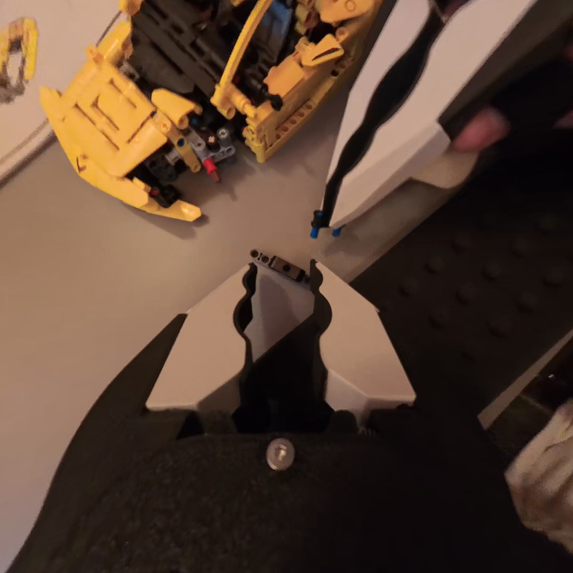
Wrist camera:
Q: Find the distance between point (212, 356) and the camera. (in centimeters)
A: 7.6 cm
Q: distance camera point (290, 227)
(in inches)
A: 6.7 in
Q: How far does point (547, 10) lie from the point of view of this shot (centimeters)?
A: 6.9 cm
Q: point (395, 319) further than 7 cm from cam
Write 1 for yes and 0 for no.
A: 1
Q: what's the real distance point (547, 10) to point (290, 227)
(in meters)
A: 0.129 m
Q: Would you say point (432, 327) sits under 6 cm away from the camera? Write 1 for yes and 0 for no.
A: 0
